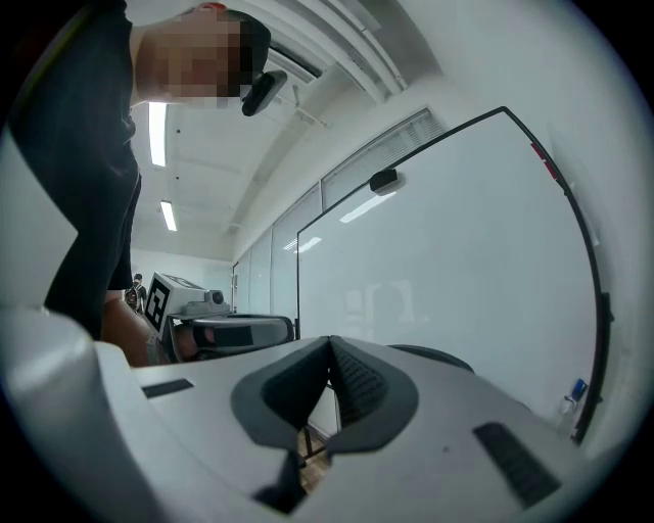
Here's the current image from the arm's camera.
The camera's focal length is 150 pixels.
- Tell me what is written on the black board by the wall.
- The board is white, and it's blank.
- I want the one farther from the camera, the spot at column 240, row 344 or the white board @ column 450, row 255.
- The white board @ column 450, row 255.
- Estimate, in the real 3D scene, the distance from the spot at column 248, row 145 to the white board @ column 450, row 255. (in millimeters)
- 2627 millimeters.
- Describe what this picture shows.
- A fisheye view from a gripper with dark jaws shows a person in dark clothes and a cap, holding a similar device with a black-and-white marker, in a white room with a large whiteboard.
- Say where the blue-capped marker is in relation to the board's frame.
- The blue-capped marker is next to the lower right part of the board's frame.
